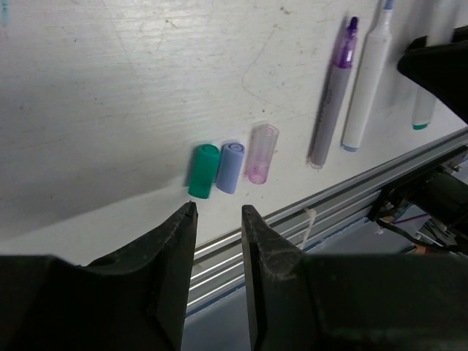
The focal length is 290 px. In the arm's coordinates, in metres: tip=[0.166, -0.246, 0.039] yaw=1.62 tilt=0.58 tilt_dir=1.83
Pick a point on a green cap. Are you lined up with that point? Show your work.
Green cap: pixel (208, 155)
Where the gripper would land: (199, 186)
Gap right in the picture ≈ 0.008 m
Gap up in the picture ≈ 0.019 m
Picture right, in the arm's axes = (cos(yaw), sin(yaw)) = (cos(1.62), sin(1.62)) = (-0.049, 0.999)
Picture up, in the arm's axes = (-sin(yaw), cos(yaw)) = (-0.999, -0.049)
Move = gap right × picture right + gap up × picture up = 0.008 × (-0.049, 0.999) + 0.019 × (-0.999, -0.049) = (-0.019, 0.007) m
Target = tip + move = (0.166, -0.246) + (-0.019, 0.007) = (0.147, -0.239) m
Distance to move = √((-0.019)² + 0.007²) = 0.02025 m
Lined up (within 0.02 m)? 0.02025 ≥ 0.02, so no
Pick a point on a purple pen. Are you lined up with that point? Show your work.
Purple pen: pixel (340, 72)
Where the gripper would land: (199, 186)
Gap right in the picture ≈ 0.094 m
Gap up in the picture ≈ 0.044 m
Picture right, in the arm's axes = (cos(yaw), sin(yaw)) = (cos(1.62), sin(1.62)) = (-0.049, 0.999)
Picture up, in the arm's axes = (-sin(yaw), cos(yaw)) = (-0.999, -0.049)
Move = gap right × picture right + gap up × picture up = 0.094 × (-0.049, 0.999) + 0.044 × (-0.999, -0.049) = (-0.049, 0.092) m
Target = tip + move = (0.166, -0.246) + (-0.049, 0.092) = (0.117, -0.154) m
Distance to move = √((-0.049)² + 0.092²) = 0.104 m
Lined up (within 0.02 m)? 0.104 ≥ 0.02, so no
